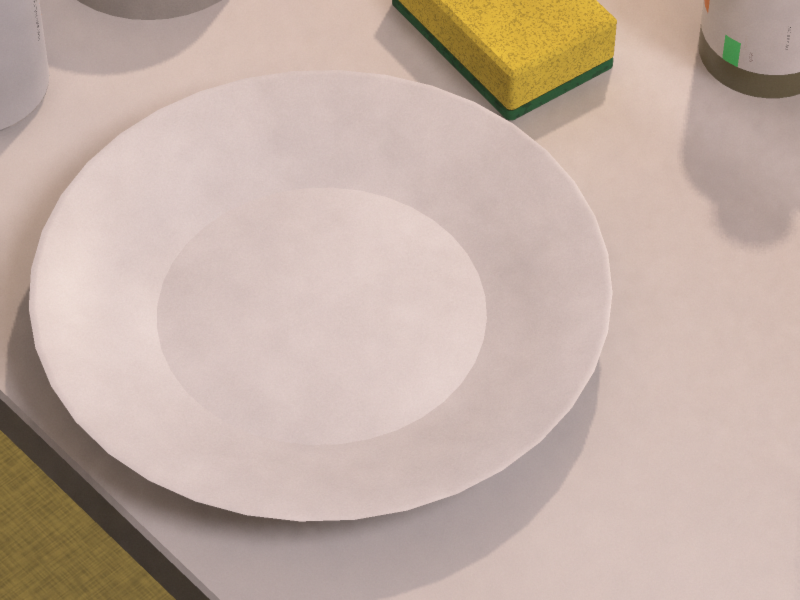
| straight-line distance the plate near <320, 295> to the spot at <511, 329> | 8.1 centimeters |
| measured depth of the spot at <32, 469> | 224.1 centimeters |
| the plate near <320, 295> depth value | 115.2 centimeters |
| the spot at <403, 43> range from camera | 124.9 centimeters |
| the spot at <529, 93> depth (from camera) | 121.2 centimeters |
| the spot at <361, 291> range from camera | 115.4 centimeters |
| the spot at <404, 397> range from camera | 111.9 centimeters |
